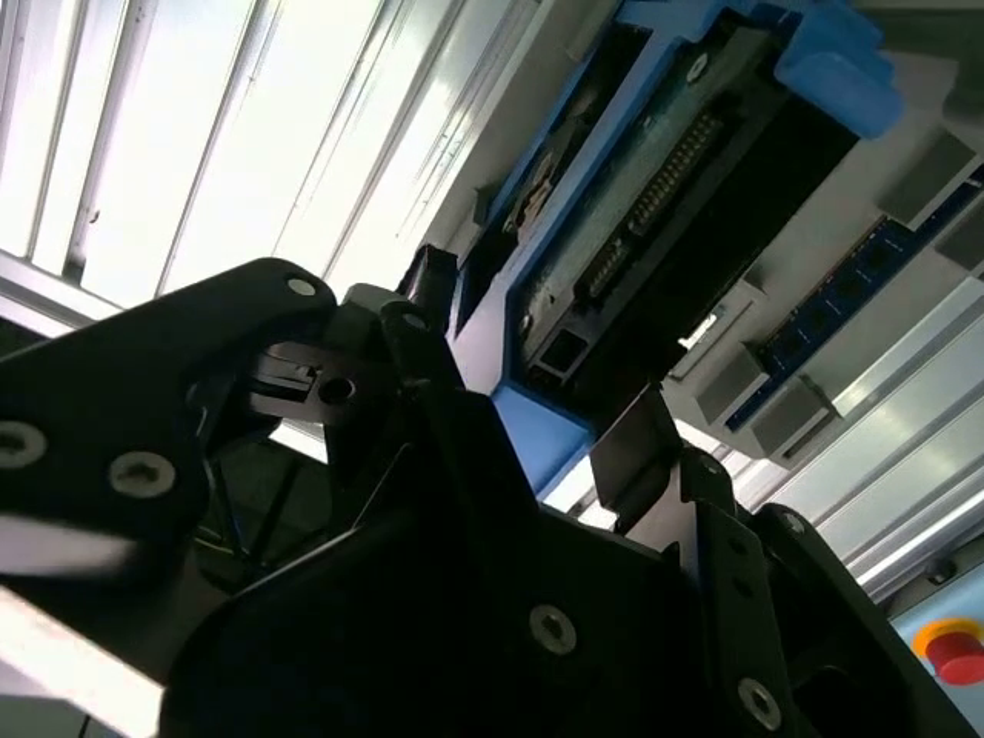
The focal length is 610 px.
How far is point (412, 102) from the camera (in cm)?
23.7
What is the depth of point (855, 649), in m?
0.092
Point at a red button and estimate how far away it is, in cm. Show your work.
Position in the image: (955, 654)
Endpoints: (954, 632), (954, 684)
Size in pixels = 684 − 632 = 52 px
Physical size ≈ 2.8 cm
Distance = focal length × physical size / size in pixels = 610 × 2.8 / 52 = 32.8 cm
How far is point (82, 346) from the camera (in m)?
0.072
